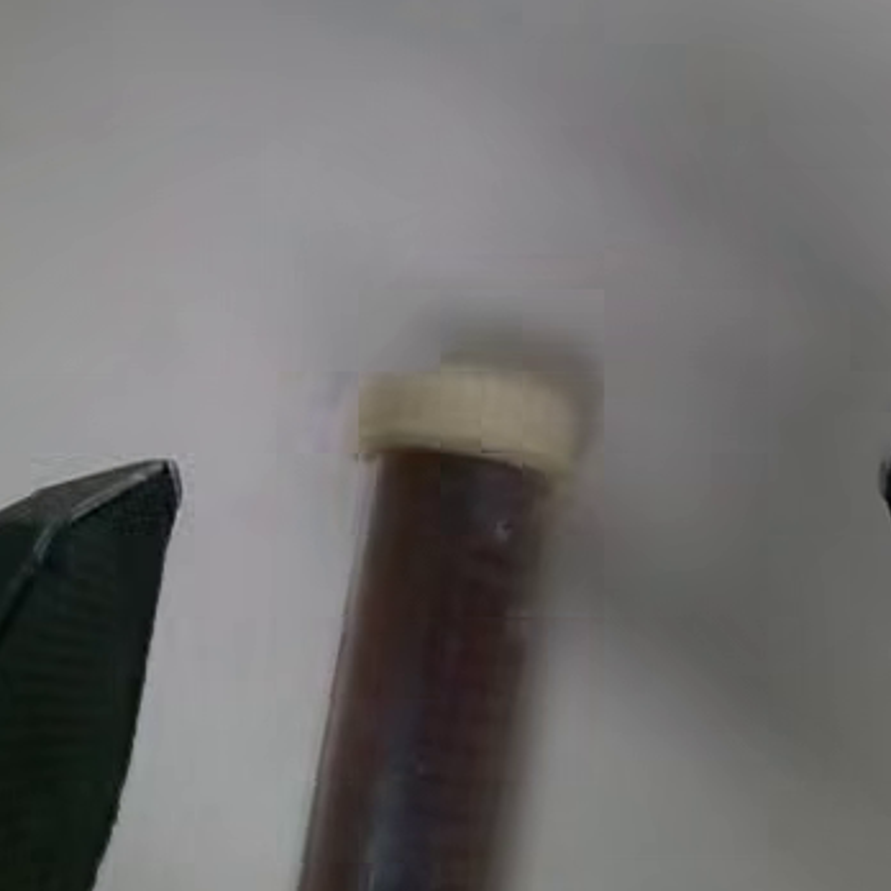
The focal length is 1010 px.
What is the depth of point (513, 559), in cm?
15.7
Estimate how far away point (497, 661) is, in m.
0.155
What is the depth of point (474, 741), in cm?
15.2
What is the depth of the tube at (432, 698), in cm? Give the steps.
Physical span ~ 3.0 cm
Endpoints: (330, 684), (523, 711)
Apparent span = sqrt((523 - 330)**2 + (711 - 684)**2) = 195 px
Depth = focal length * physical span / apparent span = 1010 * 3.0 / 195 = 15.5 cm
